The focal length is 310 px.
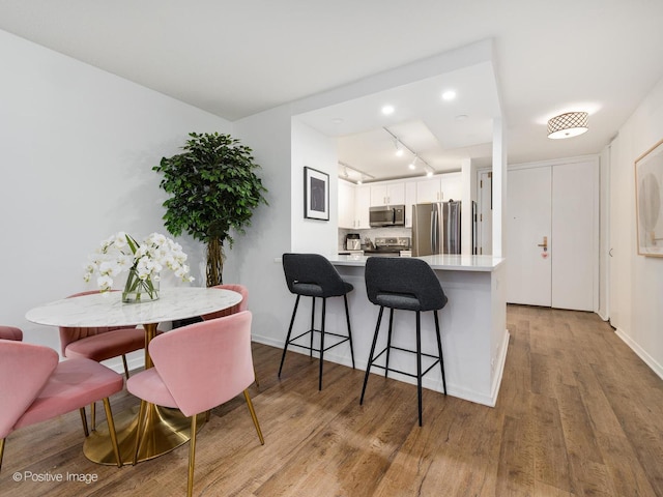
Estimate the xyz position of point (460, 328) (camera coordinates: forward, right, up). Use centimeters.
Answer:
(220, 91, -57)

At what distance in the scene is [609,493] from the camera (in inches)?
53.3

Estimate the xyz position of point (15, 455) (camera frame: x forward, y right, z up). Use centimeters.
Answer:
(160, -162, -106)

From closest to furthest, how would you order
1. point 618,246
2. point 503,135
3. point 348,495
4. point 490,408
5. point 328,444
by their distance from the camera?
point 348,495 → point 328,444 → point 490,408 → point 503,135 → point 618,246

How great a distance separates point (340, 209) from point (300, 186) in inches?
105

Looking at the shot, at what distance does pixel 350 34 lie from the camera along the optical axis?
2.05m

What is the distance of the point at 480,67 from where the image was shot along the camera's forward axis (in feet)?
6.86

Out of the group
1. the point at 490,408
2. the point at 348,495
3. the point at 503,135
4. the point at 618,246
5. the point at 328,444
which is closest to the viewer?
the point at 348,495

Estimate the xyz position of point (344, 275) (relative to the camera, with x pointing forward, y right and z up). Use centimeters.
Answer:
(274, 11, -24)

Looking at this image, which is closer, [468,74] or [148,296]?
[148,296]

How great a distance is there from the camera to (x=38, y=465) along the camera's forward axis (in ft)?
5.03

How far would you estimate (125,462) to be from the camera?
1531 mm

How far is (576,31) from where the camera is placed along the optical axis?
1994 millimetres

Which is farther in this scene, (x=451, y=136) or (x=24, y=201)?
(x=451, y=136)

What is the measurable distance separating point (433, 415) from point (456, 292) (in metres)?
0.82

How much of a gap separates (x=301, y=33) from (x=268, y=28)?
0.70 feet

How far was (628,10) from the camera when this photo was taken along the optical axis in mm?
1828

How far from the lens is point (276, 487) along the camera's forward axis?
54.8 inches

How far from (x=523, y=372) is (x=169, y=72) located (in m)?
3.83

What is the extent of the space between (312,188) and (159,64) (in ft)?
5.31

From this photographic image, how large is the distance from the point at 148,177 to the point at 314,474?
2709 mm

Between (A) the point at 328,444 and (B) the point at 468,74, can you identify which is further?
(B) the point at 468,74

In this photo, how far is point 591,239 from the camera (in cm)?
464
